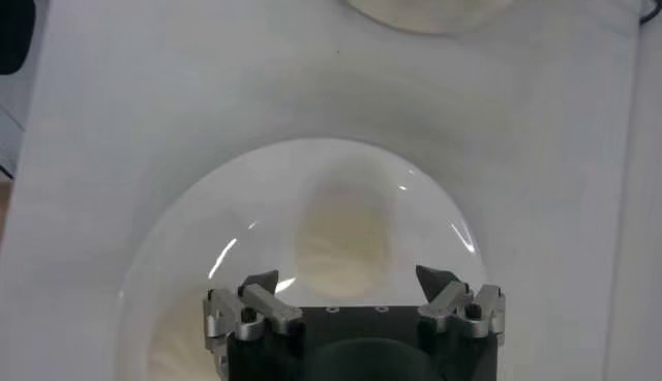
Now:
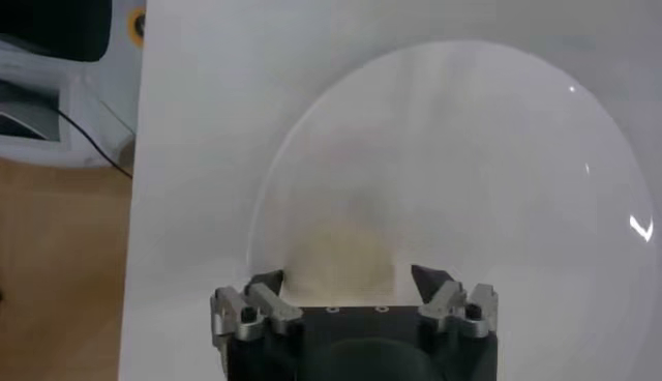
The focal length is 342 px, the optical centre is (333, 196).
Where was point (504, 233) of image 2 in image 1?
[365, 298]
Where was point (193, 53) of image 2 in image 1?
[85, 127]
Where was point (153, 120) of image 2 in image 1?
[36, 186]
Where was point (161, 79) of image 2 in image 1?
[49, 148]
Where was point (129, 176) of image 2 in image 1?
hidden
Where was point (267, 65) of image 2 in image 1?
[157, 143]
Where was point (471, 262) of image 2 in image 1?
hidden
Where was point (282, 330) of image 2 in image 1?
on the gripper
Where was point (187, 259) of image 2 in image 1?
[59, 320]
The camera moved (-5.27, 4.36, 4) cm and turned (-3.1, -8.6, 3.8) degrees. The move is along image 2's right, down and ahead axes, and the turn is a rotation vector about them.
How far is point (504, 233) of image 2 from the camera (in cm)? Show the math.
Same point in image 1: (365, 298)
Lens distortion: small
With the camera's turn undone = (365, 298) rotated by (3.1, 8.6, -3.8) degrees = (423, 277)
Shift in x = 423 - 504 = -81 px
Pixels from centre = 423 - 333 = 90 px
Depth = (focal length * move right - pixels from centre * move ahead) / shift = (342 * (-5.27) - 90 * 4) / (-81) = (-1802.34 - 360) / (-81) = -2162.34 / (-81) = 26.7 cm
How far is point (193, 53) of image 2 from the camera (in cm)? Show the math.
Same point in image 1: (85, 127)
Lens distortion: small
With the camera's turn undone = (85, 127) rotated by (3.1, 8.6, -3.8) degrees = (150, 128)
Shift in y = 128 - 53 = 75 px
Pixels from centre = 128 - 196 = -68 px
Depth = (focal length * move down - pixels from centre * move ahead) / shift = (342 * 4.36 - (-68) * 4) / 75 = (1491.12 - (-272)) / 75 = 1763.12 / 75 = 23.5 cm
